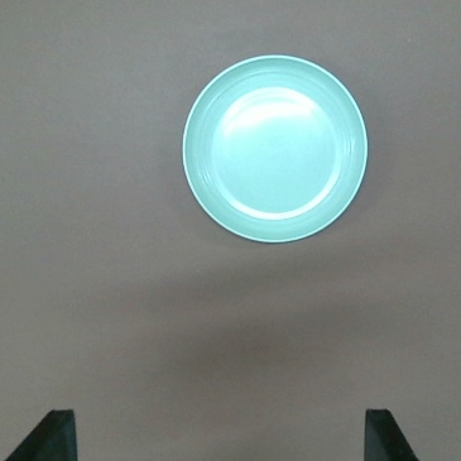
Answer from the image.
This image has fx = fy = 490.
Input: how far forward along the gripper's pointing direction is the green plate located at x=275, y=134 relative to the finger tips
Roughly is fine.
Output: 0.39 meters or so.
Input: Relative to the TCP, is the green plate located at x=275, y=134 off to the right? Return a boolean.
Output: True
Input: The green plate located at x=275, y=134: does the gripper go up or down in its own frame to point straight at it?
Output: Go up.
